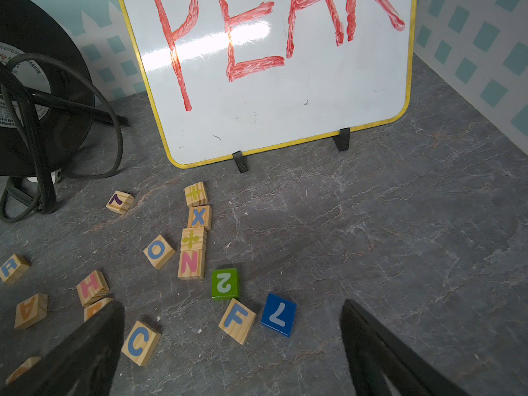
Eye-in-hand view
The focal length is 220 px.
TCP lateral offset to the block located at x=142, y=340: left by 9.9 cm
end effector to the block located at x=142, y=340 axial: 8.5 cm
